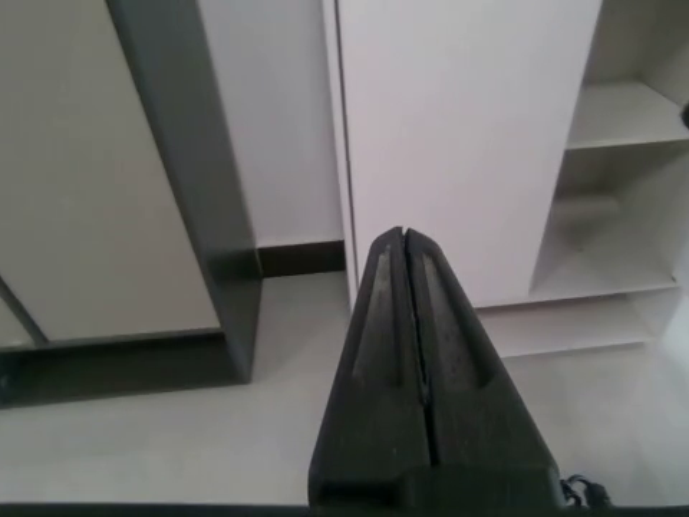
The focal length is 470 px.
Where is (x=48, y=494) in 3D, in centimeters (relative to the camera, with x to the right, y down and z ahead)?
(-34.3, 27.4, 54.9)

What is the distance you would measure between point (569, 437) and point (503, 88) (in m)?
0.414

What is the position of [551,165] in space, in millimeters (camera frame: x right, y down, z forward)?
(200, -89, 440)

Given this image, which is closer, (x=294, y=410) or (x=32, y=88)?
(x=32, y=88)

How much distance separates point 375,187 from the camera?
44.4 cm

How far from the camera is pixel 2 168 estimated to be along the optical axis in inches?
16.05

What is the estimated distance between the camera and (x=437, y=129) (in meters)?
0.409

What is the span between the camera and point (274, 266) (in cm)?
79.2

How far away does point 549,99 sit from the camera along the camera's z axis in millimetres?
400

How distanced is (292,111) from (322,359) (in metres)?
0.342

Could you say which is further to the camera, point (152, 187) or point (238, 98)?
point (238, 98)

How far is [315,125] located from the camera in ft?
2.113

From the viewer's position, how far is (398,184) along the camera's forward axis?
17.47 inches

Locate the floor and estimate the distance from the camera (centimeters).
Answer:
(124, 445), 57.9 centimeters

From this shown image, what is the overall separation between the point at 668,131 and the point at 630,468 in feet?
1.232

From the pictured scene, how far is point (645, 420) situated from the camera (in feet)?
1.799

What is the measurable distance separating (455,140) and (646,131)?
227 mm
